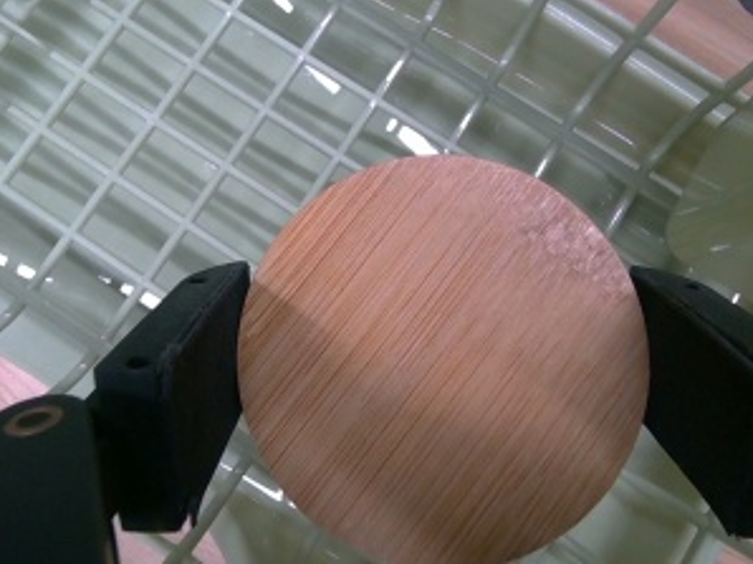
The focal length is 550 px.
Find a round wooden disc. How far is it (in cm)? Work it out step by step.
Position in the image: (445, 365)
Opposite edges: (241, 360), (645, 360)
Apparent size = 645 − 241 = 404 px
Physical size ≈ 6.1 cm
Distance = focal length × physical size ÷ apparent size = 550 × 6.1 ÷ 404 = 8.3 cm
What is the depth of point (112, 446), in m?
0.065
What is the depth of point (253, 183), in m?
0.186
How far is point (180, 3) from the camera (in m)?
0.200
